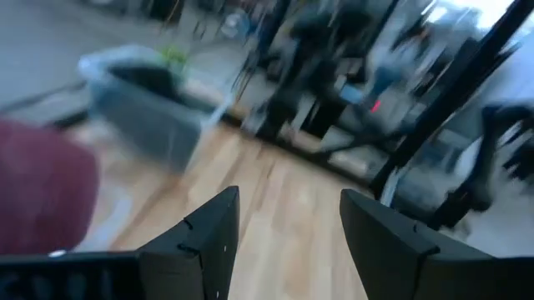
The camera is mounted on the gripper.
<question>Tell me the along-axis distance from the gripper's tips to the maroon cap at column 48, row 172. Give it in metres. Tell me briefly.</question>
<answer>The maroon cap at column 48, row 172: 0.156 meters.</answer>
<question>Does the end effector need a leftward or rightward shift to align with the maroon cap at column 48, row 172? Tell me briefly.</question>
<answer>Confirmed: left.</answer>
